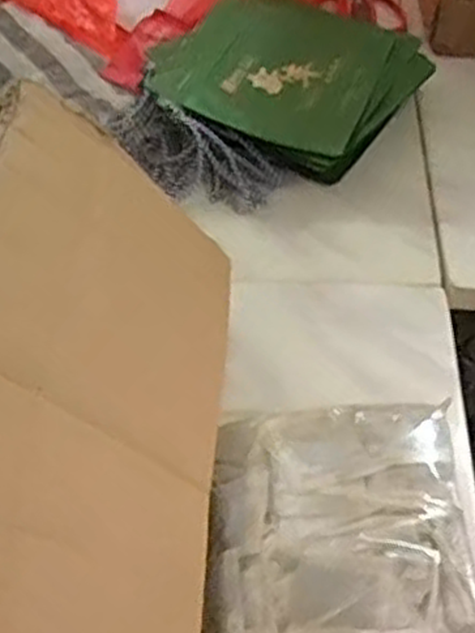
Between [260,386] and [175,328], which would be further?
[260,386]

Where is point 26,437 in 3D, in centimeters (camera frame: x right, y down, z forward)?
(-11.4, 6.6, 46.6)

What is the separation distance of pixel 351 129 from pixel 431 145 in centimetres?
12.0

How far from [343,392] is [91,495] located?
278mm

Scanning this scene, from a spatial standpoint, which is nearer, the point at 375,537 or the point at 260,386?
the point at 375,537

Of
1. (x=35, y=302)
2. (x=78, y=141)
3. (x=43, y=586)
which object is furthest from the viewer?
(x=78, y=141)

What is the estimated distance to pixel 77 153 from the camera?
22.11 inches

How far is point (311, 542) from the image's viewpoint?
1.814 ft

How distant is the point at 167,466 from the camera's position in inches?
21.49

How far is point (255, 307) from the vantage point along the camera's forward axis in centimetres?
75.1

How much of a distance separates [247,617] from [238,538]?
52 mm

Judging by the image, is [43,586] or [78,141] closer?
[43,586]

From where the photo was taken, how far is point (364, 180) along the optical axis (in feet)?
2.779

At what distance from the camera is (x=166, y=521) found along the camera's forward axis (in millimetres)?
530

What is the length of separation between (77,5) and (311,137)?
1.143 feet

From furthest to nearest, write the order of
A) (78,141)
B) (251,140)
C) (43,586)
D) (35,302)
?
(251,140), (78,141), (35,302), (43,586)

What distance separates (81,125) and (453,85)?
0.520 meters

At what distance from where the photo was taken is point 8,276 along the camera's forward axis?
1.615ft

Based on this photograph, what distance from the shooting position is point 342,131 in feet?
2.634

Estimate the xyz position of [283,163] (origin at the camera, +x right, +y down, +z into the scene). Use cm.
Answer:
(4.5, -14.7, 83.9)

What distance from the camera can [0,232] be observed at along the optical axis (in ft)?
1.628

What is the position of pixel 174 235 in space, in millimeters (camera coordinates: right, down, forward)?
(-45, -58, 623)

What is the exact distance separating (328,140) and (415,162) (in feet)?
0.387
